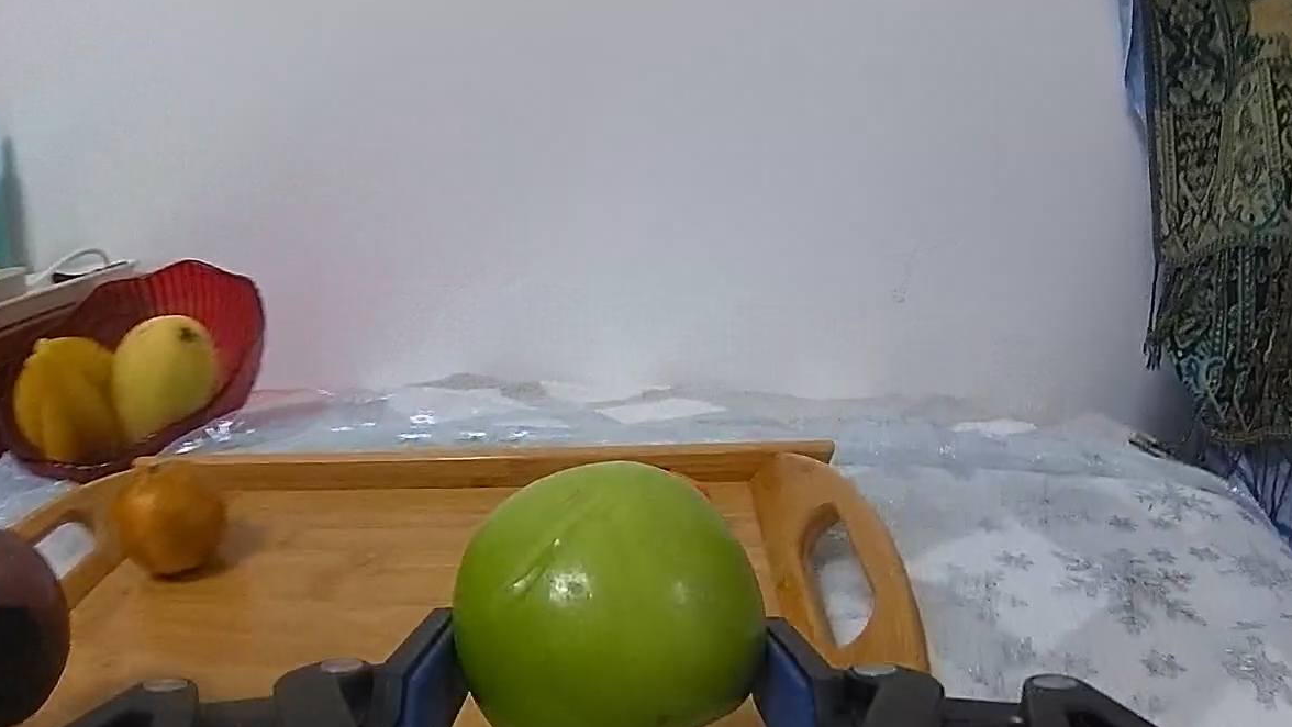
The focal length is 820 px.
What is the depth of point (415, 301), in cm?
68.8
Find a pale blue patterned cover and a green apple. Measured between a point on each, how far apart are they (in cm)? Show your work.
Pale blue patterned cover: pixel (1116, 566), depth ≈ 31.6 cm
Green apple: pixel (611, 615), depth ≈ 11.2 cm
Difference across the image ≈ 23.0 cm
Depth difference = 31.6 − 11.2 = 20.4 cm
Distance = √(difference across the image² + depth difference²) = √(23.0² + 20.4²) = 30.7 cm
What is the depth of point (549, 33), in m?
0.593
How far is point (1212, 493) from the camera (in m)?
0.386
